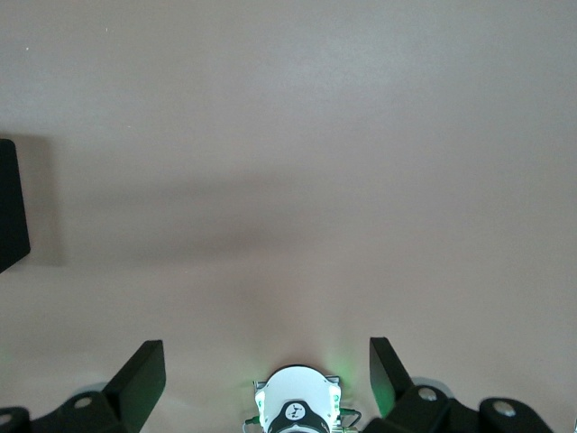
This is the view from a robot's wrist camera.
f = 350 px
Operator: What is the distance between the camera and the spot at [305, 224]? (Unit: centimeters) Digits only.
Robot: 66.2
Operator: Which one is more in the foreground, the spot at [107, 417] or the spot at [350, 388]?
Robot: spot at [107, 417]
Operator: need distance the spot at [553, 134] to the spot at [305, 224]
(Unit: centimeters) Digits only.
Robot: 46.6
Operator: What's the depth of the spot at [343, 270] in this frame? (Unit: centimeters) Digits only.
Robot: 68.8
